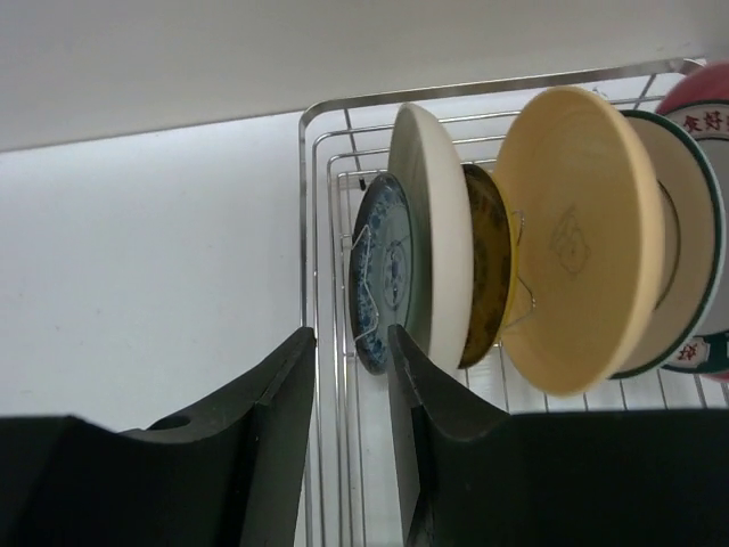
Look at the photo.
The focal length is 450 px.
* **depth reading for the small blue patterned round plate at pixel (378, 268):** 0.364 meters.
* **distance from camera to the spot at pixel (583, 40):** 0.423 meters.
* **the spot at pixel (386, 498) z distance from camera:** 0.368 meters.
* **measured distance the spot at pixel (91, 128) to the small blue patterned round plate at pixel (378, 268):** 0.368 meters.
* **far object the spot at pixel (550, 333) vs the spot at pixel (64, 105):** The spot at pixel (64, 105).
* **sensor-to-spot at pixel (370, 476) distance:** 0.374 meters.
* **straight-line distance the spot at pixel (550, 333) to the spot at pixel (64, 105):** 0.504 meters.
